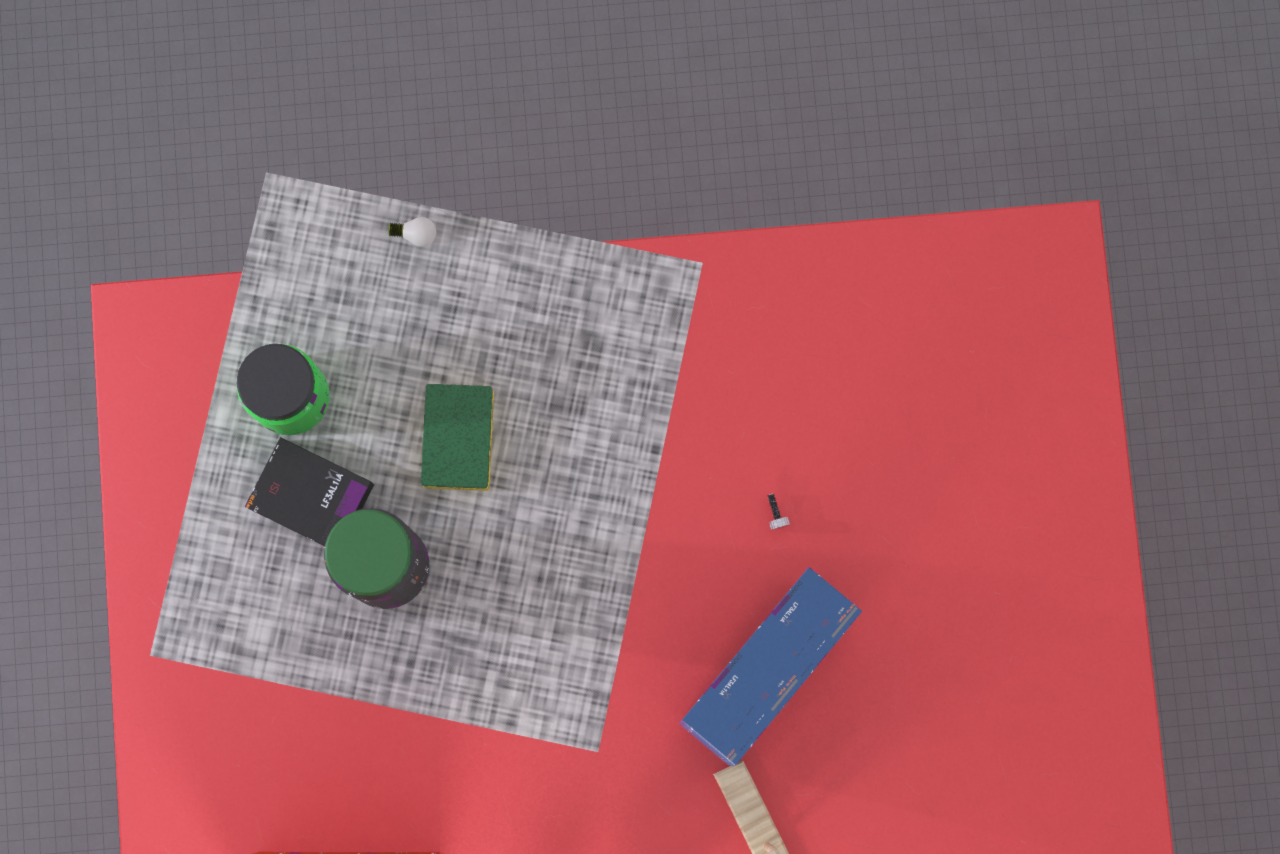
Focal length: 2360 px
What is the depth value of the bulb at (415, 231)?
Approximately 223 centimetres
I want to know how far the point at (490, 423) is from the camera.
Approximately 221 centimetres
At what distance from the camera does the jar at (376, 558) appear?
Approximately 206 centimetres
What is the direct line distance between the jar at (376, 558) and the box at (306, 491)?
Approximately 17 centimetres
